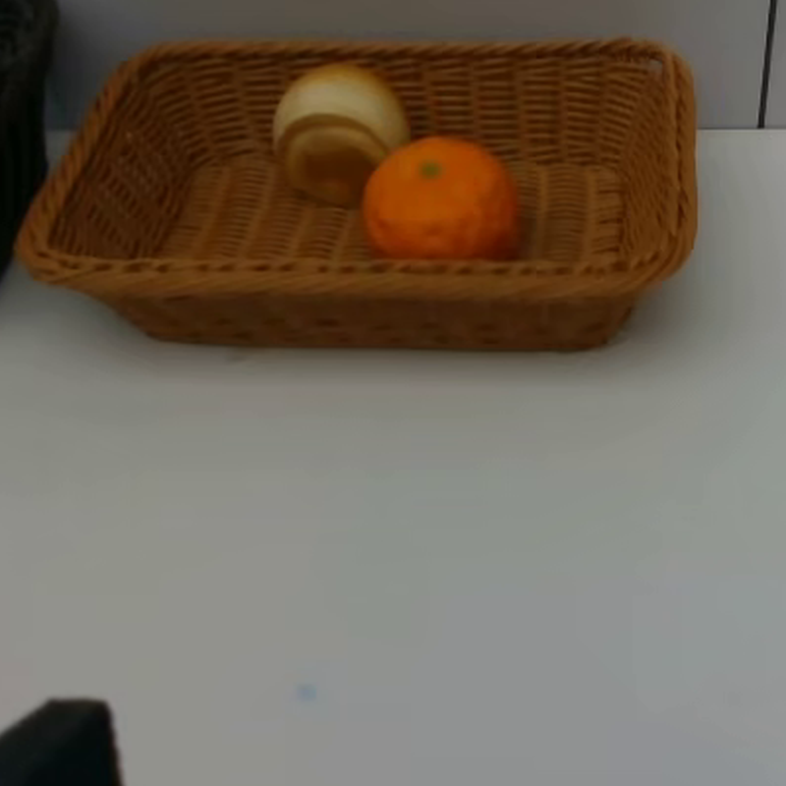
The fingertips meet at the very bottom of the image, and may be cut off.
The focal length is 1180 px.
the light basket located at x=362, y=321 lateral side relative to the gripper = left
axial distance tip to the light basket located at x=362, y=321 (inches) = 16
